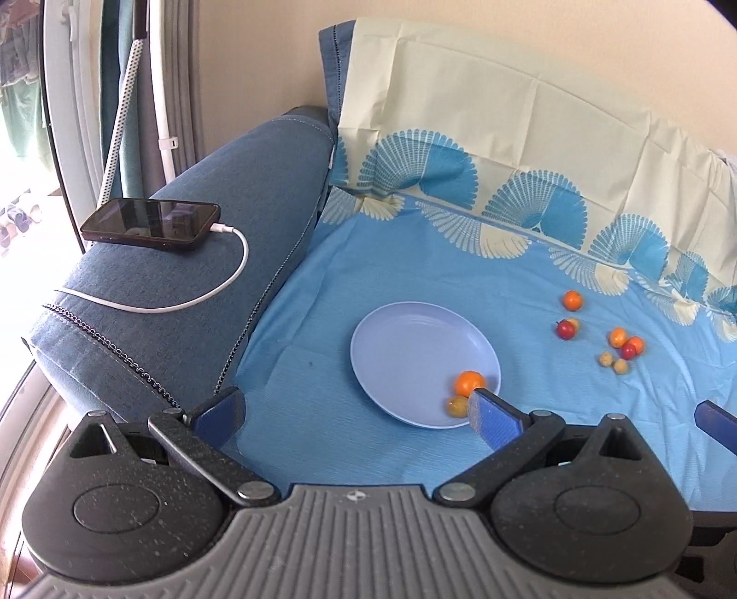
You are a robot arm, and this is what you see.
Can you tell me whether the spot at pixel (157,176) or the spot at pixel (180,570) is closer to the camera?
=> The spot at pixel (180,570)
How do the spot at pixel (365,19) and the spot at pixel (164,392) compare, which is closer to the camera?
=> The spot at pixel (164,392)
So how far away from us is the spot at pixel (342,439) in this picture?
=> 343 mm
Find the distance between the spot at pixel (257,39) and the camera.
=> 670 mm
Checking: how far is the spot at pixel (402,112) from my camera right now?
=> 605 mm
